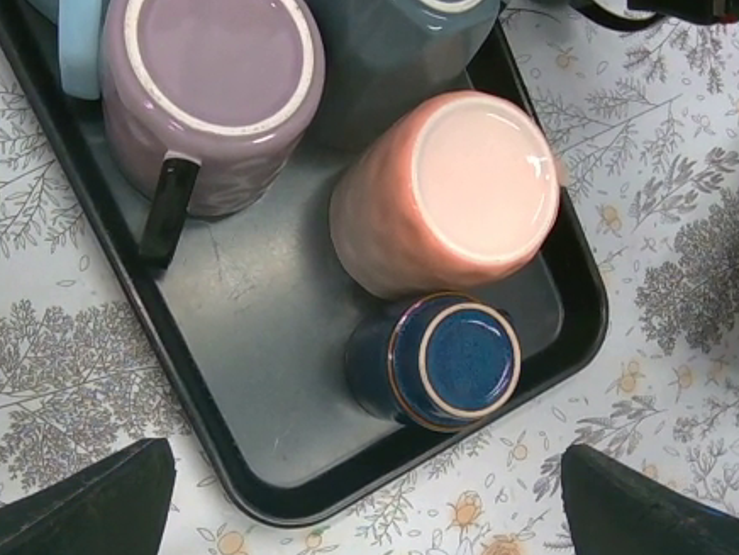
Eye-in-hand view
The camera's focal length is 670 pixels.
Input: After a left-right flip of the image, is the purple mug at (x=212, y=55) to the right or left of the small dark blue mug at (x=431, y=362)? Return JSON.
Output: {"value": "right"}
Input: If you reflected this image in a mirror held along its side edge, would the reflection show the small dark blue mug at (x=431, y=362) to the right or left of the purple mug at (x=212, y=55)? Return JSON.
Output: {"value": "left"}
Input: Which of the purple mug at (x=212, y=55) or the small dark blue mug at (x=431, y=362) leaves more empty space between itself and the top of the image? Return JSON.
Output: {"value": "the small dark blue mug"}
